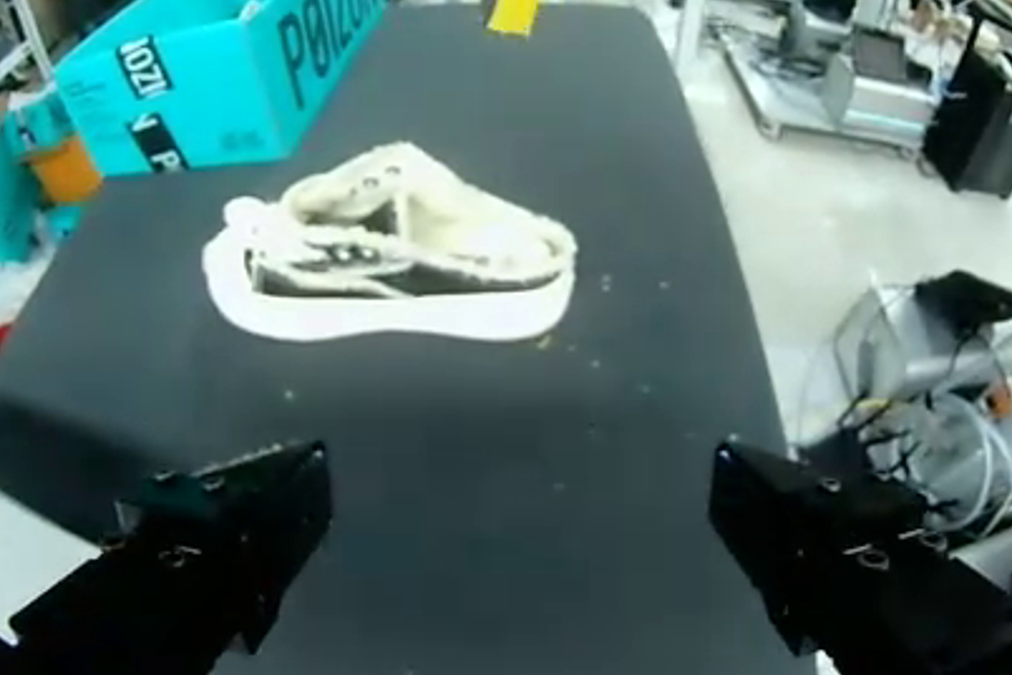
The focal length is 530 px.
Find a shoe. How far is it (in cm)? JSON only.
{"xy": [378, 245], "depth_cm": 29.0}
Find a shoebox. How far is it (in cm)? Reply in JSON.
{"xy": [220, 64], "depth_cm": 40.1}
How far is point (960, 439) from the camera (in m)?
0.702
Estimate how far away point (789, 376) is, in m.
1.029
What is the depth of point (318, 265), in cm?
31.0
